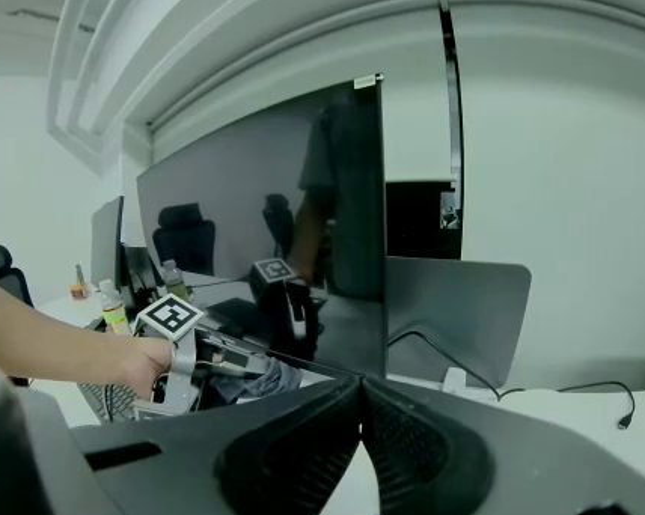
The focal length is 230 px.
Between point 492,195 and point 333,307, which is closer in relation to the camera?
point 333,307

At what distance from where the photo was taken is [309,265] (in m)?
0.28

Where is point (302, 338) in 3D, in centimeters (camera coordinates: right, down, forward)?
(-3.1, 11.5, 31.9)

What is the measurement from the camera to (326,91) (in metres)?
0.21

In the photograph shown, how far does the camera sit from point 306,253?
0.27 metres

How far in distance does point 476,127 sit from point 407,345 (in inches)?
21.52

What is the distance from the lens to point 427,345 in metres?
0.35

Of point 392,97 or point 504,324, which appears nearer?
point 504,324

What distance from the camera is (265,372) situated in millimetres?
310

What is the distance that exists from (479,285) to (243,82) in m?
1.10

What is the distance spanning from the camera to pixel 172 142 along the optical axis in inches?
46.07

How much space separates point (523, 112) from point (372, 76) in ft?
1.68

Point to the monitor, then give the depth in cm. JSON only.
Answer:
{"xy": [267, 237], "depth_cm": 29.9}

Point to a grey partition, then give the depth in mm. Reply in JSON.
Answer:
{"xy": [464, 319], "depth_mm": 308}

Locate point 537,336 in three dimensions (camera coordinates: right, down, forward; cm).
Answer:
(57.4, 21.9, 43.2)

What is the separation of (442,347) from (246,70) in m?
1.17

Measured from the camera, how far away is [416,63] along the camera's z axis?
48.6 cm

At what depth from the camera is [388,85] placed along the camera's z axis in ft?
1.78

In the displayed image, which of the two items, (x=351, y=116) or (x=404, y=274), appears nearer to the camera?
(x=351, y=116)
